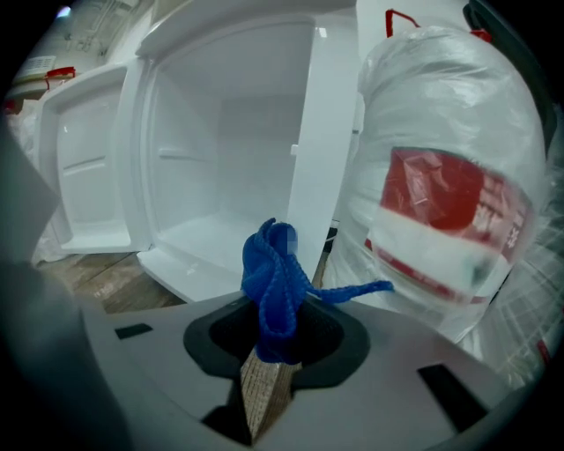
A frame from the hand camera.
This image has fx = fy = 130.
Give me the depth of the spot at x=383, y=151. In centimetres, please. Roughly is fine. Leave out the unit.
10

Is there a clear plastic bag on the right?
Yes, a clear plastic bag is on the right.

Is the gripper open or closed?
The gripper is closed on an item.

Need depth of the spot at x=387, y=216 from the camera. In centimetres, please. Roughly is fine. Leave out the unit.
11

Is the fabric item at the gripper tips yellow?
No, it's blue.

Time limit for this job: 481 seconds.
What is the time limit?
481 seconds

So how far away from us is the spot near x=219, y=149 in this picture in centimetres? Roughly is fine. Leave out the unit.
25

